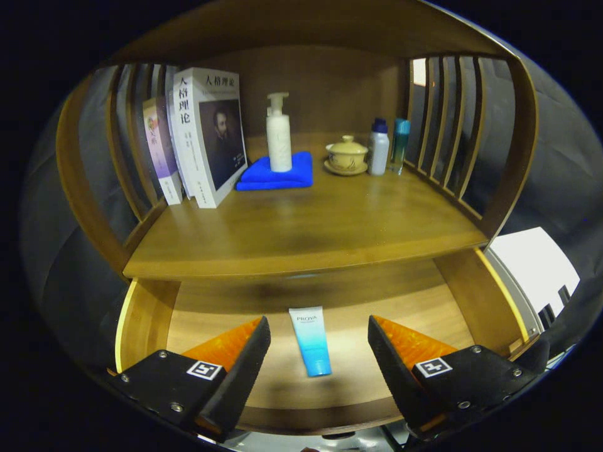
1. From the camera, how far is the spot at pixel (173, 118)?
21.2 cm
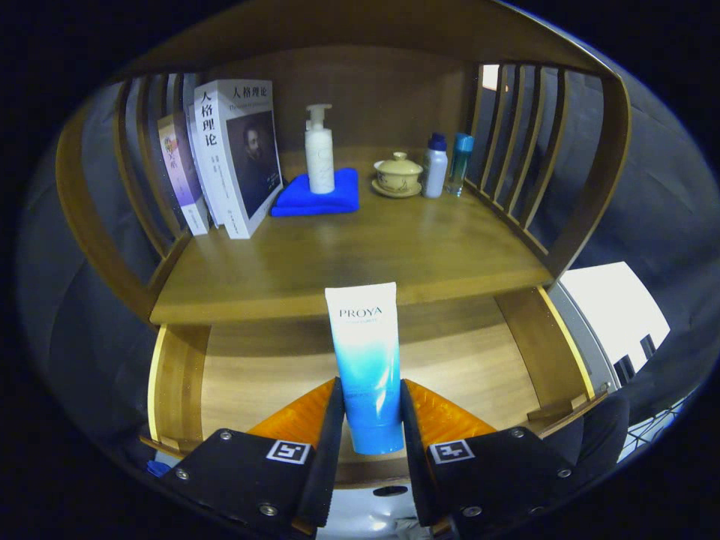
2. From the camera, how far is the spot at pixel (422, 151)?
44.9 cm
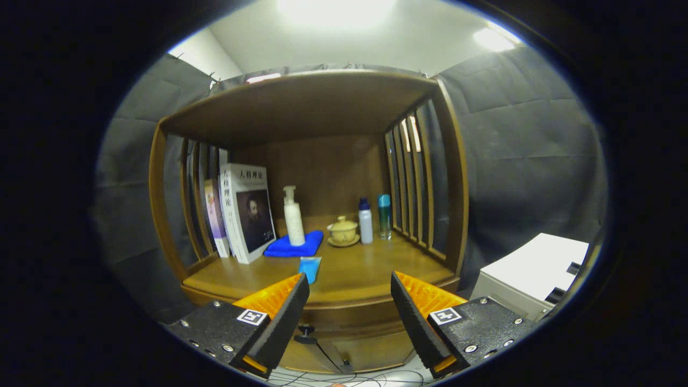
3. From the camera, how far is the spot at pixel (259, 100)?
22.9 cm
